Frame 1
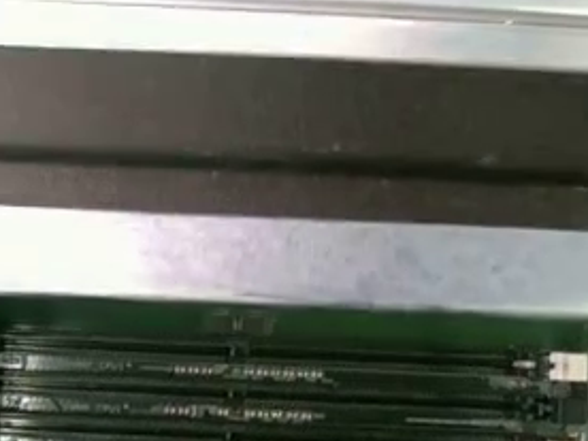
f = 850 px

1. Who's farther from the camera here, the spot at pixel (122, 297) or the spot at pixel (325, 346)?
The spot at pixel (325, 346).
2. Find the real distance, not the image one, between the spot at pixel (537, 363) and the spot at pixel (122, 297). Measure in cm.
15.5 centimeters.
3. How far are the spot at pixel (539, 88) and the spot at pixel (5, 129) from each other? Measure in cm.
3.9 centimeters.
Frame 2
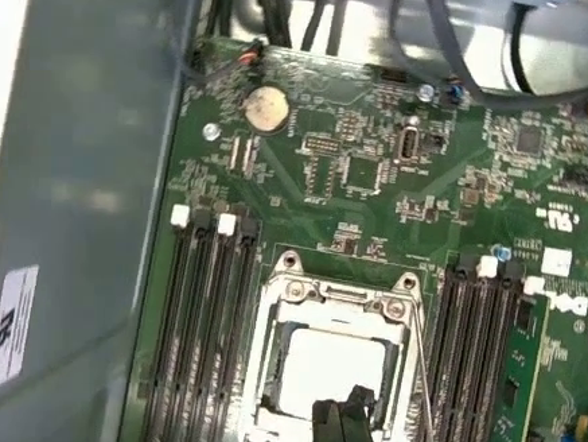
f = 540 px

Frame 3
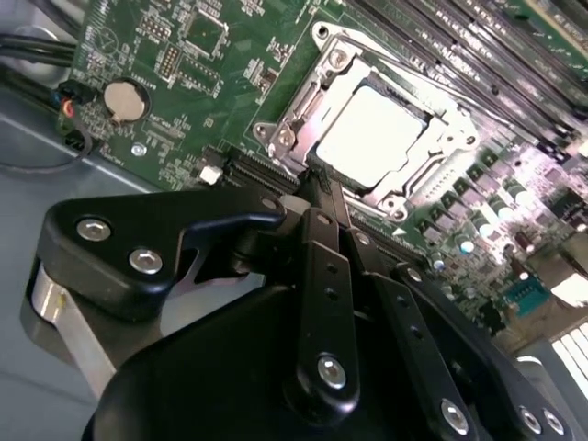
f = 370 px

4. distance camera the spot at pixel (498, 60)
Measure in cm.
16.8 centimeters.
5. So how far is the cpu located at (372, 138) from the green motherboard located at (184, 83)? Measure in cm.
9.9 centimeters.
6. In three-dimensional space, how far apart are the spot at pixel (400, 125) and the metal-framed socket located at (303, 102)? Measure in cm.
4.9 centimeters.
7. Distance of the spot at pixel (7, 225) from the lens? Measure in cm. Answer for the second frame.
12.8 centimeters.
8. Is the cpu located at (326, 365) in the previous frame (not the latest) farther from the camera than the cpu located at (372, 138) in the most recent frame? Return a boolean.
True
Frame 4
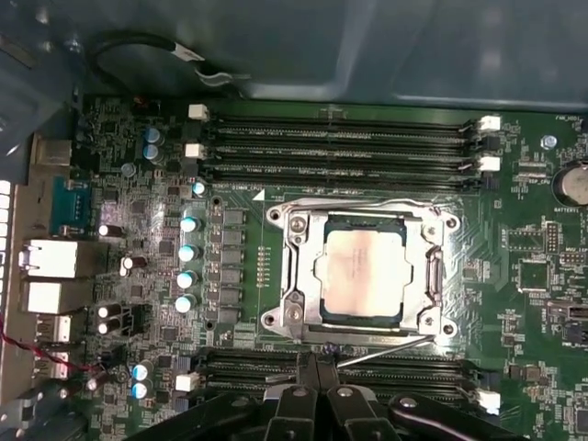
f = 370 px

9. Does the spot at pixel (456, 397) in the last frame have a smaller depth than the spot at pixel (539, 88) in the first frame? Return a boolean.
False
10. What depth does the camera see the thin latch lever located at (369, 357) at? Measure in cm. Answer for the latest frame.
19.1 centimeters.
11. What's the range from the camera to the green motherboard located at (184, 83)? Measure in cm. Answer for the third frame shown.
18.2 centimeters.
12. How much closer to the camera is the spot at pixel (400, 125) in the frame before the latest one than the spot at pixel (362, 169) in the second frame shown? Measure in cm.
6.7 centimeters.
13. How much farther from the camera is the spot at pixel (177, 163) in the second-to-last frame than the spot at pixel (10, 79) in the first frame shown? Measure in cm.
14.3 centimeters.
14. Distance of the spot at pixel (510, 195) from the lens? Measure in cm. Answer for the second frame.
24.7 centimeters.
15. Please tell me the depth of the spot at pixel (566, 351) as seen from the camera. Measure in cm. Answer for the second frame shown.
24.7 centimeters.
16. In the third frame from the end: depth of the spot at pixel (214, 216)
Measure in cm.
24.8 centimeters.
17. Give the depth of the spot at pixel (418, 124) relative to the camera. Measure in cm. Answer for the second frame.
23.7 centimeters.
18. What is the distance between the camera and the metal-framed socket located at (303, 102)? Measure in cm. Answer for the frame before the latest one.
17.8 centimeters.
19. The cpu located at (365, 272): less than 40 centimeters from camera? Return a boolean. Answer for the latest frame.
True
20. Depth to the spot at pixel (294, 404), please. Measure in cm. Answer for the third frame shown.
6.2 centimeters.
